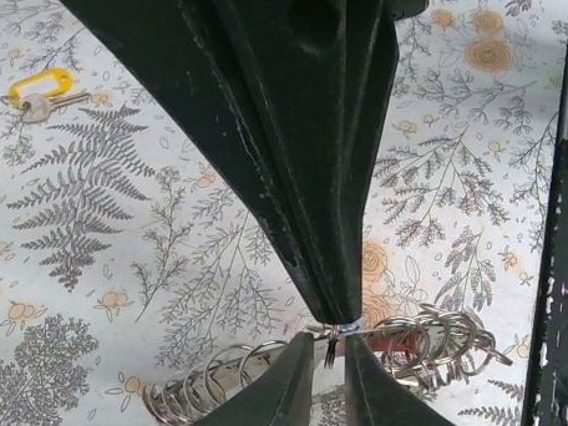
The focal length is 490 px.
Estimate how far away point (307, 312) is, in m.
0.314
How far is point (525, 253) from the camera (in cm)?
33.2
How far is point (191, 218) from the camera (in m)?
0.342
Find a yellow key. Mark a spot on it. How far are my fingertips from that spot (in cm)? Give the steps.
Where the fingertips would meet: at (325, 342), depth ≈ 14.9 cm
Yellow key: at (54, 81), depth ≈ 38.7 cm
Forward = object depth - fingertip depth = 38.7 - 14.9 = 23.8 cm
Right of the fingertips ≈ -22.6 cm
Down from the fingertips ≈ -18.0 cm
Straight-line distance = √(forward² + right² + down²) = √(23.8² + (-22.6)² + (-18.0)²) = 37.4 cm
